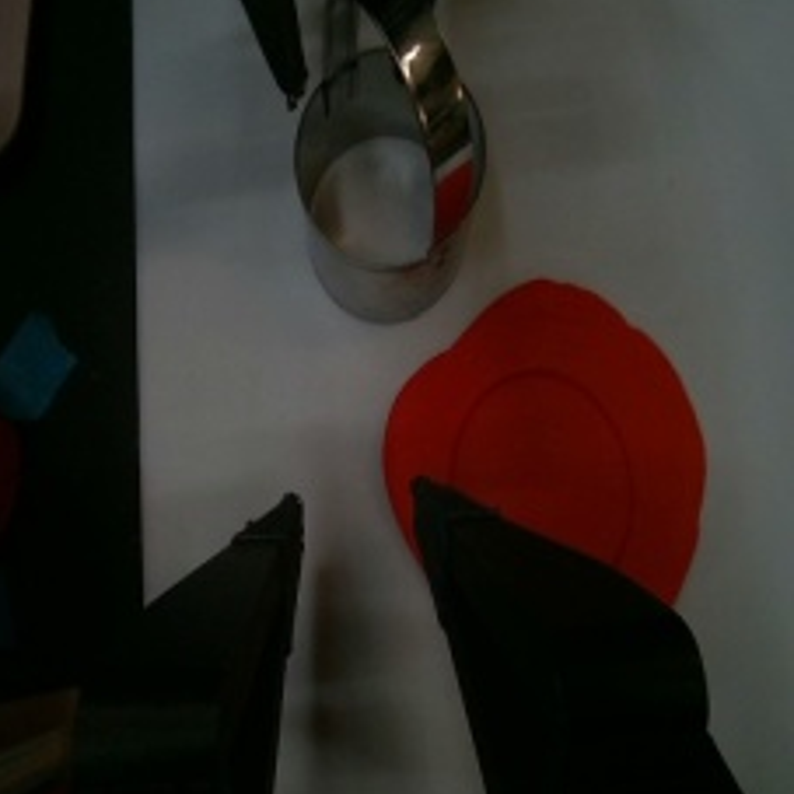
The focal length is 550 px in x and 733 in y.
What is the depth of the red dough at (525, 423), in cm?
16.6
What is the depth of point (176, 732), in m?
0.07
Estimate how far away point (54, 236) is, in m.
0.20
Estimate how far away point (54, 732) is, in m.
0.16
